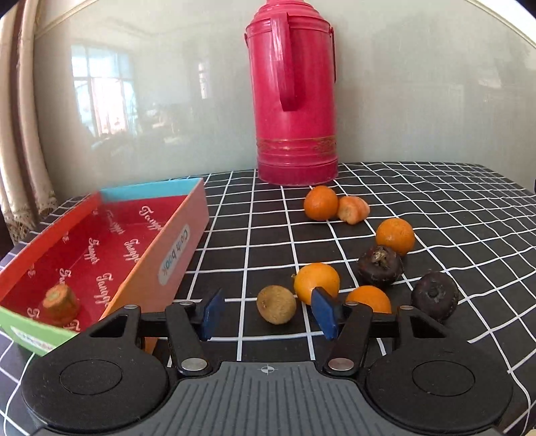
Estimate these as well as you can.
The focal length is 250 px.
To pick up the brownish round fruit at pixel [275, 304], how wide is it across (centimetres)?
roughly 2.6 cm

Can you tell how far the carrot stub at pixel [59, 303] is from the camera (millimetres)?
The depth is 148 mm.

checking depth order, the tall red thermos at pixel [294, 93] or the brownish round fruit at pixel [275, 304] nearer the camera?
Going with the brownish round fruit.

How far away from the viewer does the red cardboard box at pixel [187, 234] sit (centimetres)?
About 22.8 cm.

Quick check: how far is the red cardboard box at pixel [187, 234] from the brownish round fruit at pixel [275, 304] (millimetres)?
About 116 mm, straight-line.

